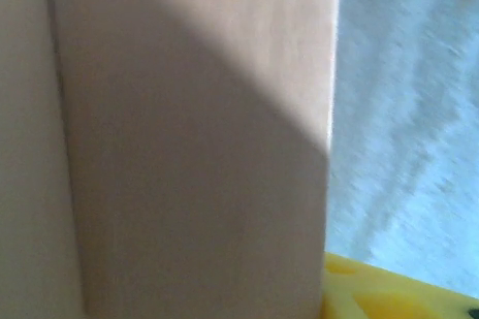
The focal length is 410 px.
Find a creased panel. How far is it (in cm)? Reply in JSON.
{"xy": [190, 131], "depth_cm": 6.1}
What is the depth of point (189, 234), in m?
0.064
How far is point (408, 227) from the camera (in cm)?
17.6
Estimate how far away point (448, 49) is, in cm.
16.4
